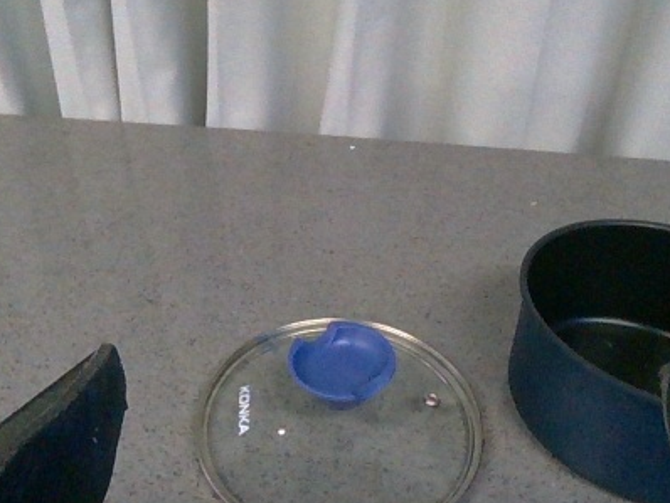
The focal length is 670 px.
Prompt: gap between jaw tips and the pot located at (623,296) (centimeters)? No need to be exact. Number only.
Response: 42

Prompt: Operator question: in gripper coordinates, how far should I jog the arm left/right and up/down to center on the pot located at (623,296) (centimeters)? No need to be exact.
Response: right: 20, then down: 20

